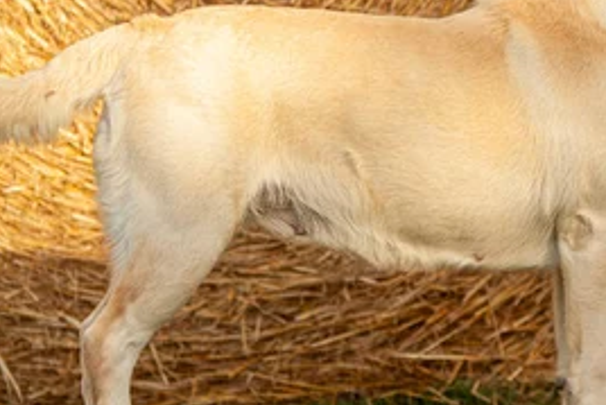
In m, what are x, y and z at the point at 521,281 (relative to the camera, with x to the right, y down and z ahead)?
(0.56, 0.20, 4.23)

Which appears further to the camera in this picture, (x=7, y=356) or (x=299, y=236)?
(x=7, y=356)

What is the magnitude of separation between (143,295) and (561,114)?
958 millimetres

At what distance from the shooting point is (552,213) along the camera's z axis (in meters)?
3.55

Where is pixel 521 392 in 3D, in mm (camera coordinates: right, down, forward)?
(574, 500, 4363)

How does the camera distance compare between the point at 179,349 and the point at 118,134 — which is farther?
the point at 179,349

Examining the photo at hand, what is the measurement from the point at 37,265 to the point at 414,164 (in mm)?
1180

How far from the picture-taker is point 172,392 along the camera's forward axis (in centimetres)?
423

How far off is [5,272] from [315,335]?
785 mm

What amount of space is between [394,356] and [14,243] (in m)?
0.99

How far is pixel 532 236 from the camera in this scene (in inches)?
141

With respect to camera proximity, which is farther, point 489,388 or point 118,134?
point 489,388

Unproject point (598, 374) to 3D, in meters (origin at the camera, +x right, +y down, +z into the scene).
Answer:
(0.63, 0.37, 3.55)

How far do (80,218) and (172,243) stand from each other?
967mm

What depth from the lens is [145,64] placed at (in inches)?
132

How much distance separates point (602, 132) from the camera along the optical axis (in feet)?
11.5

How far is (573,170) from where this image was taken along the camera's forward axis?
3509 mm

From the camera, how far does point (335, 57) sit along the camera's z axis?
11.2ft

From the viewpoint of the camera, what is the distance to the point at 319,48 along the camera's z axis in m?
3.42

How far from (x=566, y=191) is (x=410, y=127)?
1.21ft

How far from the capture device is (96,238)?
424cm
